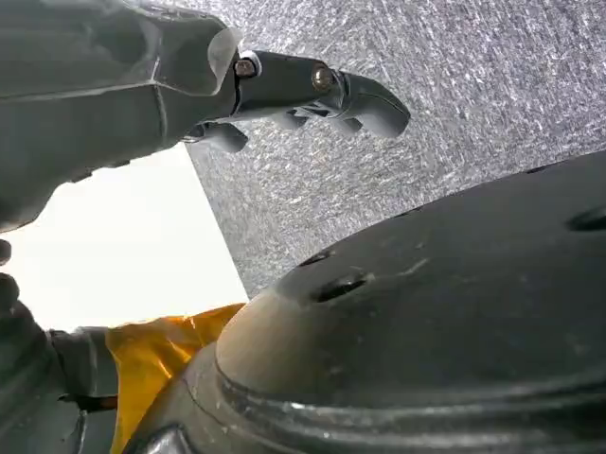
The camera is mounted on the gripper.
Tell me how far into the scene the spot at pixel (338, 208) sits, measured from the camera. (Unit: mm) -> 739 millimeters
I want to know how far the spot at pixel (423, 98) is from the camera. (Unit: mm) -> 560 millimeters
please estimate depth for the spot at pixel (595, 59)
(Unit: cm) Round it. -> 42 centimeters
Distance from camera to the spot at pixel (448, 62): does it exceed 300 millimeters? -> yes
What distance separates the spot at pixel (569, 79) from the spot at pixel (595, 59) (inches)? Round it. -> 1 inch
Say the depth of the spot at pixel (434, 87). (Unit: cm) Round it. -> 54 centimeters
